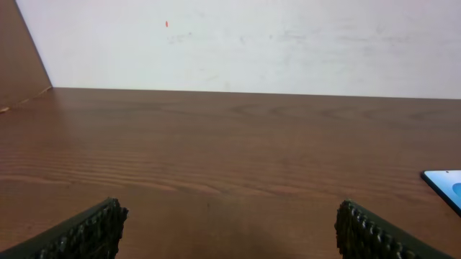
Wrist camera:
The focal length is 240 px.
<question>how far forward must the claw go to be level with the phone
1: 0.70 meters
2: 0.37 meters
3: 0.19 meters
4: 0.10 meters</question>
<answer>3</answer>
